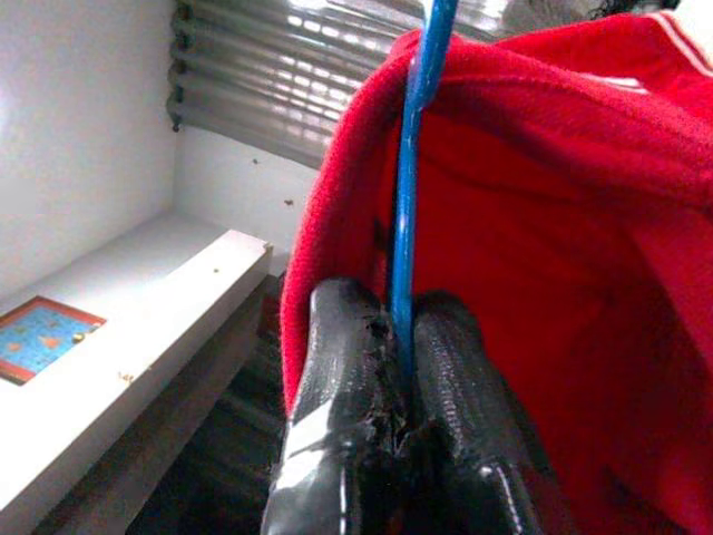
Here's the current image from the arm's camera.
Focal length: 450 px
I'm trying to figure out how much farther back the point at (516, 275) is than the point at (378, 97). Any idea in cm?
5.7 centimeters
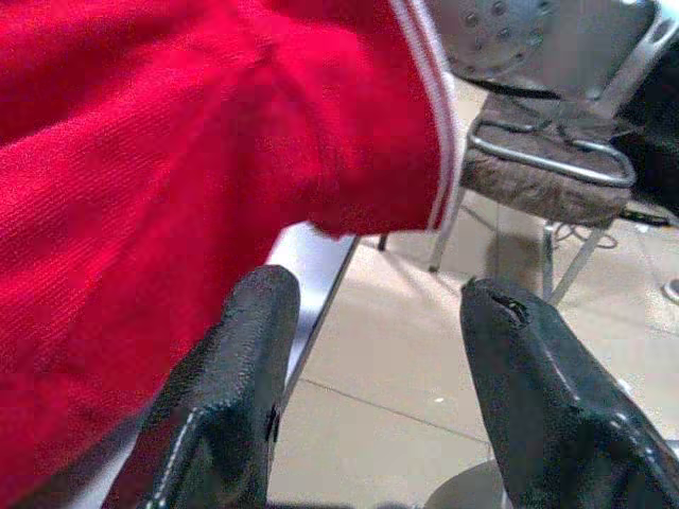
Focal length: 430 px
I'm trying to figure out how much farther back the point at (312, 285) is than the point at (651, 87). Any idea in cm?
7.1 centimeters
